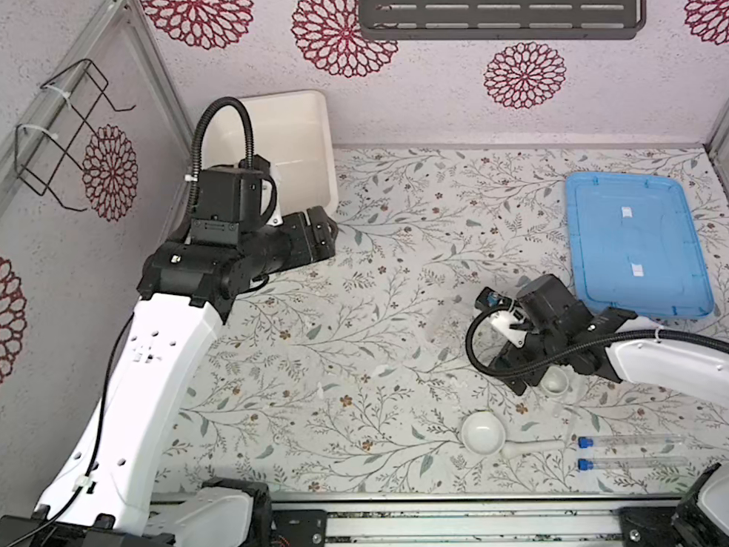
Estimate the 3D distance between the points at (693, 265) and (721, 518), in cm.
50.0
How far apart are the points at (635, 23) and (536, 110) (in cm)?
31.6
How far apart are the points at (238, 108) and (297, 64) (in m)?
0.518
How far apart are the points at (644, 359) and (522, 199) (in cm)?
59.0
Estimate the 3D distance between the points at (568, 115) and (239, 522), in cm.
97.1
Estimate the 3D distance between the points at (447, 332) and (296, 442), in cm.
29.6
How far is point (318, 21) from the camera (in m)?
1.044
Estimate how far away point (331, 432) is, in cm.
85.0
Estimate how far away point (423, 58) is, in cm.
111.4
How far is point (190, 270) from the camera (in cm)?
50.4
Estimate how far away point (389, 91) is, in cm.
116.8
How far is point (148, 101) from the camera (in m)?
1.120
